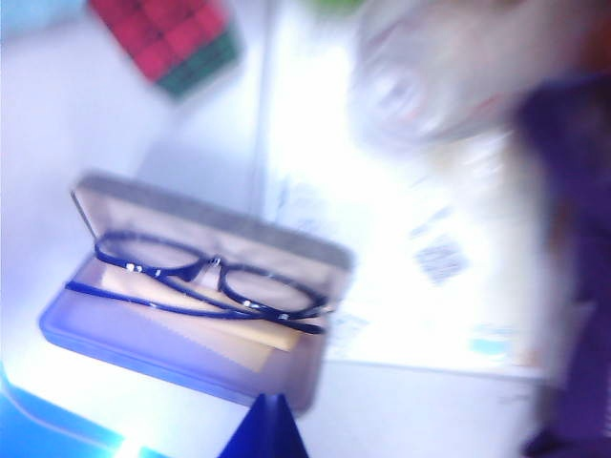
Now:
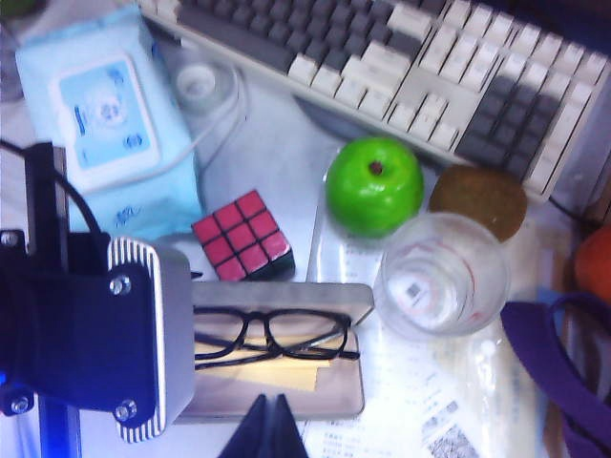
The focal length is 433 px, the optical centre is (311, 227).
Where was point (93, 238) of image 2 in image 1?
moved
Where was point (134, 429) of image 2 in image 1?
moved
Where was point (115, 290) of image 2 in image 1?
moved
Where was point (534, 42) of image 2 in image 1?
out of view
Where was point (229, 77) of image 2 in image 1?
out of view
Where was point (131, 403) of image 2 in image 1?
moved
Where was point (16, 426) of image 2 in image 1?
out of view
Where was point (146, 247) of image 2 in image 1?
moved
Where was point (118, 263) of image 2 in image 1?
moved
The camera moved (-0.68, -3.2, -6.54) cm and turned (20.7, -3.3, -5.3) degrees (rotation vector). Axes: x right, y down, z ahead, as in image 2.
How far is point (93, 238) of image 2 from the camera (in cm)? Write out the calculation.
In image 1: it moved, so can't triangulate
Depth by eye ≈ 21.2 cm
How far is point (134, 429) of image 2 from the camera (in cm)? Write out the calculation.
In image 1: it moved, so can't triangulate
Depth by eye ≈ 15.6 cm
